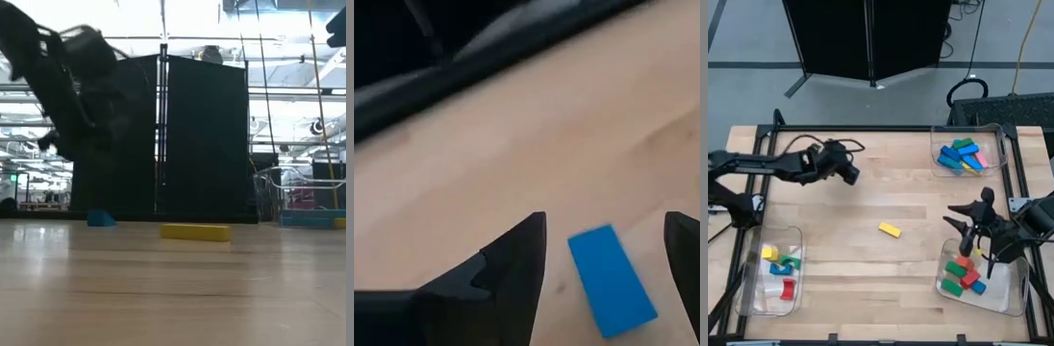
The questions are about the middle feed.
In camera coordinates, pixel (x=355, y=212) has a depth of 0.23 m.
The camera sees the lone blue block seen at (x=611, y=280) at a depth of 0.17 m.
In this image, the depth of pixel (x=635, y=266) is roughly 0.18 m.
